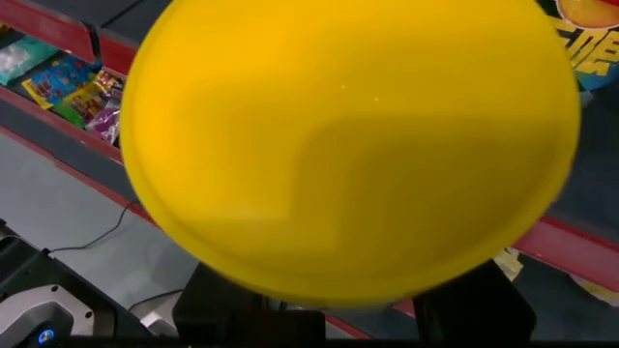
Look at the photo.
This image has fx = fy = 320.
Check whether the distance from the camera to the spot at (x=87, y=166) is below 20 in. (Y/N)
N
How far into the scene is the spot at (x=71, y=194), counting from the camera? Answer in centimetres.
127.1 cm, roughly.
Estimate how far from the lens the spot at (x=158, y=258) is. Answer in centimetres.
It's 117.0 cm away.
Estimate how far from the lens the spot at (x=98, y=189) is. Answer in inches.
Close to 49.7 in.
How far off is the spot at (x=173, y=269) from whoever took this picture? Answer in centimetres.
115.1 cm, roughly.
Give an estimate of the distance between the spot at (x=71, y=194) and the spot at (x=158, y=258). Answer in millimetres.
Just about 472 mm.
